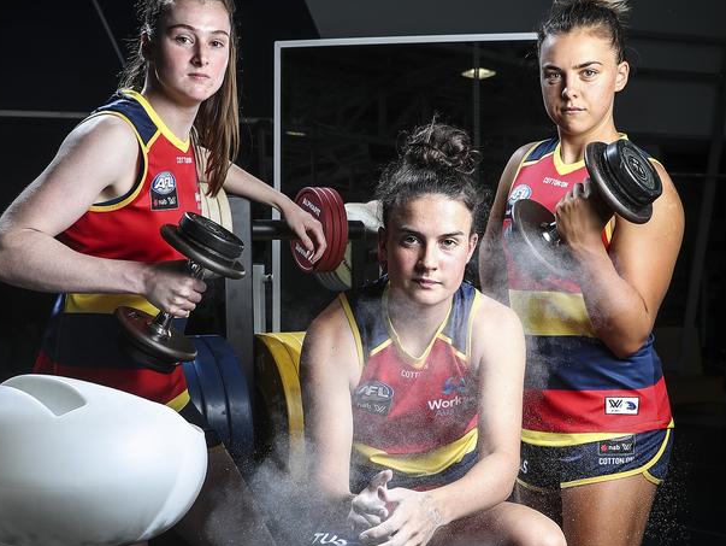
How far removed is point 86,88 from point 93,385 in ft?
8.78

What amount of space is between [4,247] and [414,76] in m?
2.00

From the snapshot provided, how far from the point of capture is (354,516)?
721 millimetres

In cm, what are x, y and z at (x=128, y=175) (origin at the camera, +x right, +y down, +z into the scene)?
(-23, -9, 80)

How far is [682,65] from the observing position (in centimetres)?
279

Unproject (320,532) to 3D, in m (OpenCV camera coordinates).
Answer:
(-0.04, 0.26, 0.82)

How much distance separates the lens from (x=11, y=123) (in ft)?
9.97

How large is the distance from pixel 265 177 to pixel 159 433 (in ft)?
7.48

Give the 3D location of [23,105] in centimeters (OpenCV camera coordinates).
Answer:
(-126, -62, 306)

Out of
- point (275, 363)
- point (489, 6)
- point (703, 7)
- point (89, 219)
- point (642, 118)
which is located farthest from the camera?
point (489, 6)

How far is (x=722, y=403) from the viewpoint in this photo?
3159mm

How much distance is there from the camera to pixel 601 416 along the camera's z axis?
34.2 inches

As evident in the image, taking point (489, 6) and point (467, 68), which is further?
point (489, 6)

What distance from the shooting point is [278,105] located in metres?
2.99

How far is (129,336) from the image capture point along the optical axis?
2.52ft

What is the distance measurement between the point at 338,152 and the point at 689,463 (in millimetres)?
1473

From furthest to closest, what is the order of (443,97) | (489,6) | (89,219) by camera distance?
(489,6), (443,97), (89,219)

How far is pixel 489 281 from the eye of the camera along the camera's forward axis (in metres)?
0.89

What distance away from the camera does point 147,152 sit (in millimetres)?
800

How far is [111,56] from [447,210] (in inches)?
103

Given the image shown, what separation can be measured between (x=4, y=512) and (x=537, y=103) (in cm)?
243

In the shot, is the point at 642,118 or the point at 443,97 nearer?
the point at 443,97

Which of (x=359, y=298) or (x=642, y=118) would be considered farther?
(x=642, y=118)
